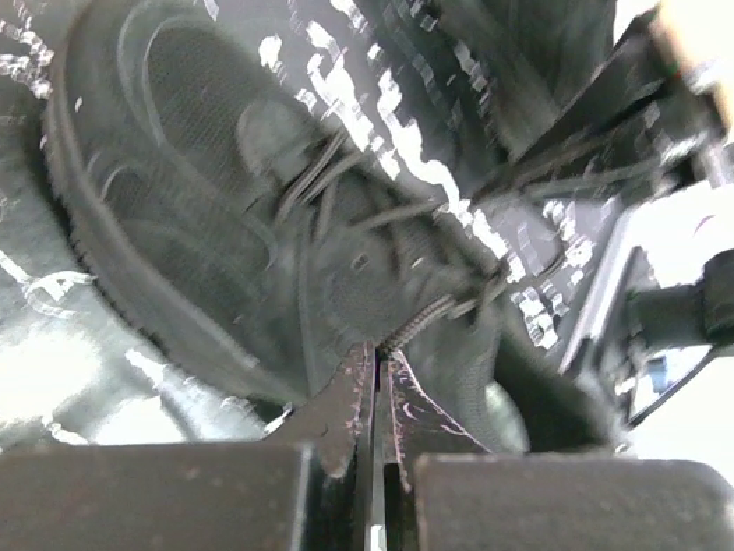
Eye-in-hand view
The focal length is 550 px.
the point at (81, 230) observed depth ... 203 millimetres
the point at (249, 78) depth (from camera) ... 197 millimetres
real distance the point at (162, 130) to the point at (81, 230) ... 53 millimetres
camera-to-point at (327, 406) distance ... 98 millimetres
